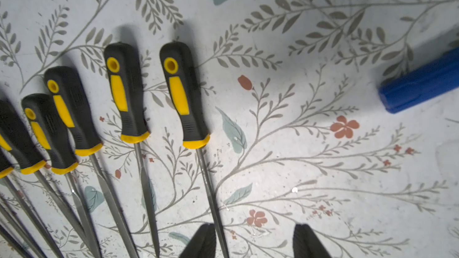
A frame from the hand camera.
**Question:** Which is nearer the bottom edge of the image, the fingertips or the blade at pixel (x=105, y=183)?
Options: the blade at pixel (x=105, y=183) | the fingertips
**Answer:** the fingertips

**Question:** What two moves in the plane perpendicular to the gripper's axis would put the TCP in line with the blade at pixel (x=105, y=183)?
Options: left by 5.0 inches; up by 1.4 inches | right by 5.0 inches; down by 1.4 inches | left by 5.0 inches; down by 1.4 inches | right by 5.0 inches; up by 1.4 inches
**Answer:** left by 5.0 inches; down by 1.4 inches

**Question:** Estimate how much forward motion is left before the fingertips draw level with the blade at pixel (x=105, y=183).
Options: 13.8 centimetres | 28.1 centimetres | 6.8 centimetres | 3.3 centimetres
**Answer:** 6.8 centimetres

